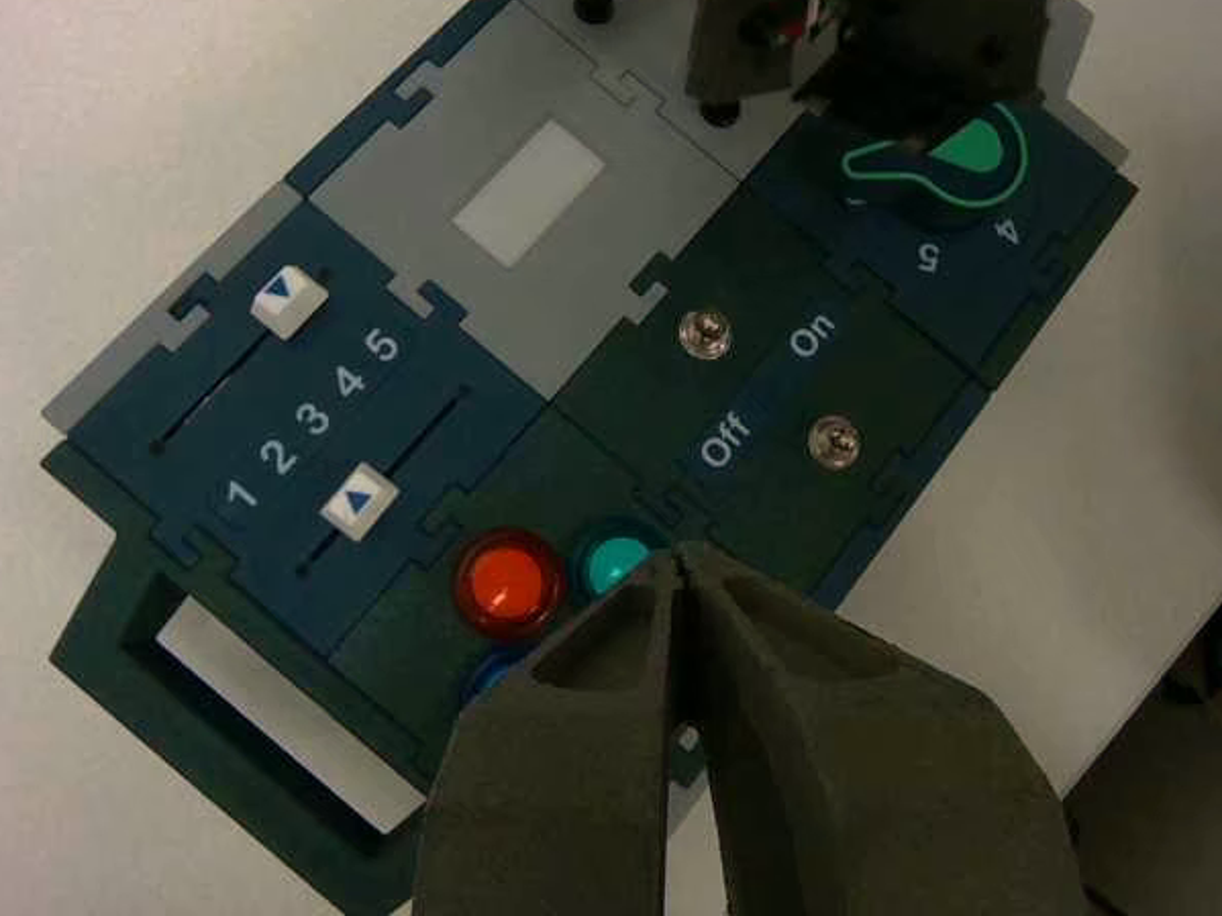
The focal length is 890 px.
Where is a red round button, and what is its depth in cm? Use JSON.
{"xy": [504, 582], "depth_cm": 25.4}
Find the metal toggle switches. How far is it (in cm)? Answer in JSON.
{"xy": [706, 335], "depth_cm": 28.4}
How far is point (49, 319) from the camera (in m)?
0.276
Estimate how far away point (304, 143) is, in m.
0.292
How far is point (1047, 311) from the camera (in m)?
0.304
